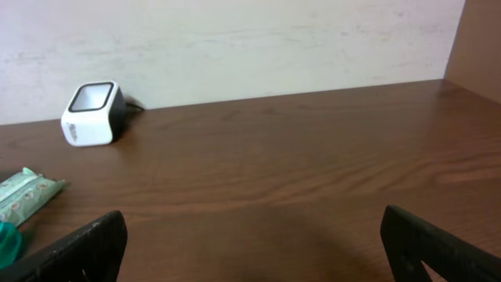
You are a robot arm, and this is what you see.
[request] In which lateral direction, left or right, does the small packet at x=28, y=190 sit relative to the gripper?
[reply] Left
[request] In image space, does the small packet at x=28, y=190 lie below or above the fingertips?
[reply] Above
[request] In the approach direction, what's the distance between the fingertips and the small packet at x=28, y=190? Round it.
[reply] 20 cm
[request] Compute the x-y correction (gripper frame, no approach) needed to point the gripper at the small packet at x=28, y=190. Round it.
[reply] 30 cm to the left, 13 cm down
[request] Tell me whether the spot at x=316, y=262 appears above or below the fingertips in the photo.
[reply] Below
